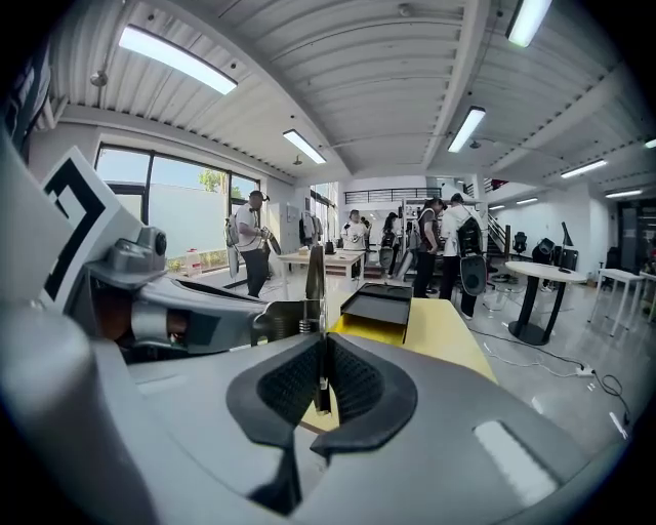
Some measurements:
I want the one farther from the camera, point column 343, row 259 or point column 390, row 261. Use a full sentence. Depth comparison of point column 343, row 259 and point column 390, row 261: the farther is point column 390, row 261.
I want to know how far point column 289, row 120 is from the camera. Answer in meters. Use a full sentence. In this image, the depth of point column 289, row 120 is roughly 2.97 m.
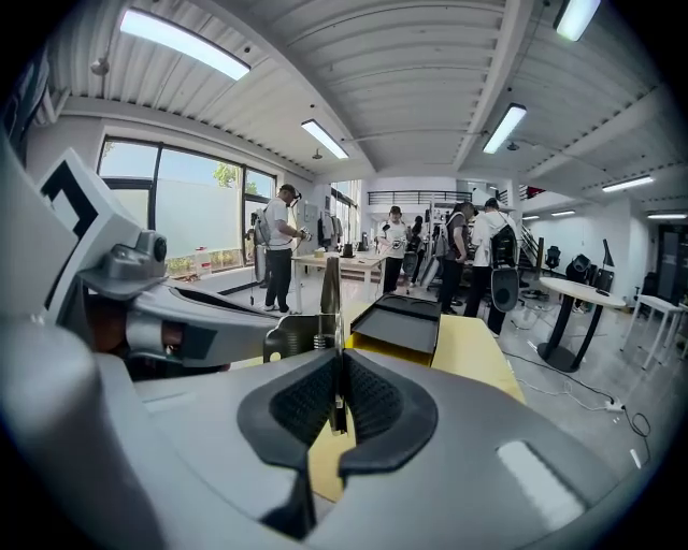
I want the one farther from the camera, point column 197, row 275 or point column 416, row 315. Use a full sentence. Depth comparison of point column 197, row 275 and point column 416, row 315: the farther is point column 197, row 275.
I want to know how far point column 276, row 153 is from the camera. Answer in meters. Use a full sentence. In this image, the depth of point column 276, row 153 is roughly 4.54 m.
